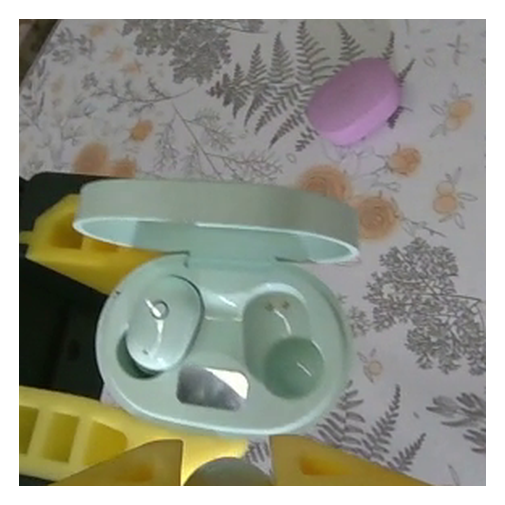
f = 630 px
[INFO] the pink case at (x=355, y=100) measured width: 5.8 centimeters
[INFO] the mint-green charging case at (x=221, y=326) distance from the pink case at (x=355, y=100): 27.9 centimeters
